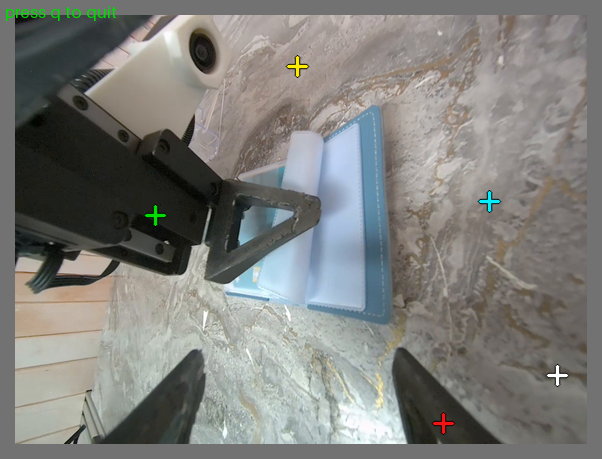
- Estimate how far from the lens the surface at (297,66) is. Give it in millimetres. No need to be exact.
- Approx. 209 mm
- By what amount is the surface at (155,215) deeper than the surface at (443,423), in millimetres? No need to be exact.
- Approx. 61 mm
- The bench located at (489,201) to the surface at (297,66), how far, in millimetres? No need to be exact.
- Approx. 184 mm
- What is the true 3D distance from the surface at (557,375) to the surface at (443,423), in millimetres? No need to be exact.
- Approx. 50 mm
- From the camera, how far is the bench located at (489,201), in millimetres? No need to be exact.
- Approx. 102 mm
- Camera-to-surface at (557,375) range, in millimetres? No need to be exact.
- Approx. 83 mm
